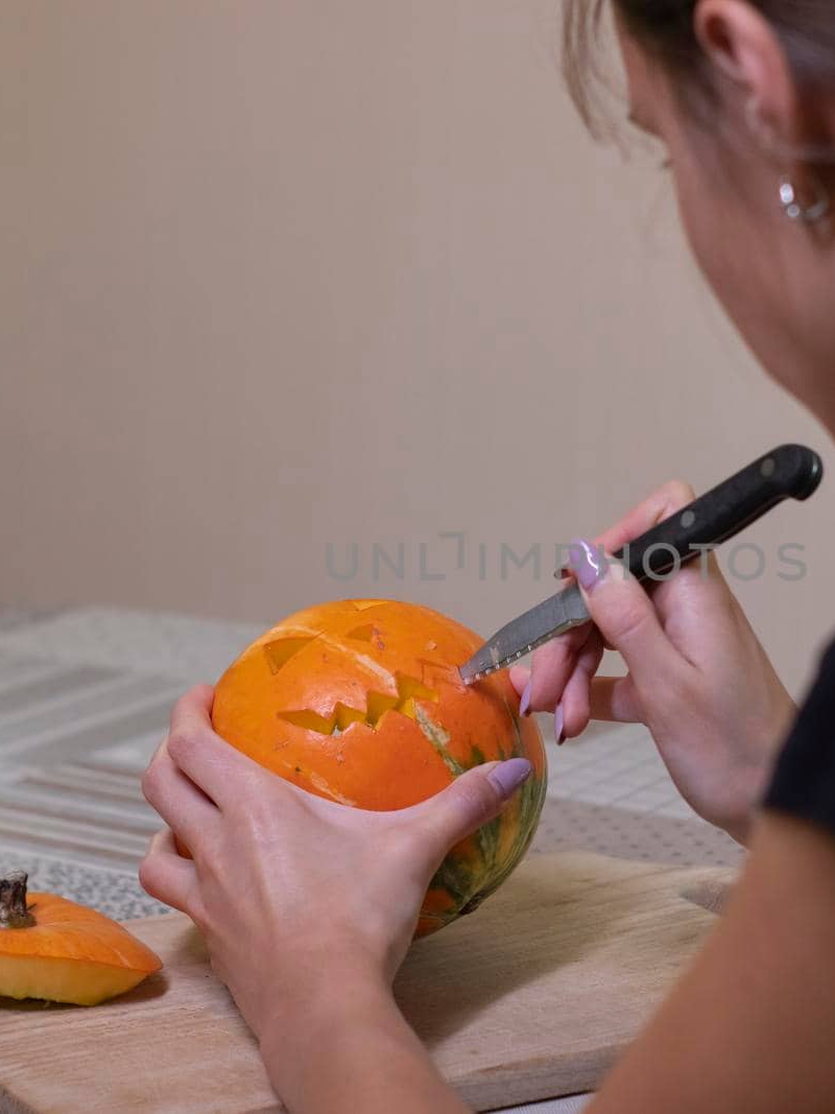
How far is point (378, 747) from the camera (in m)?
0.96
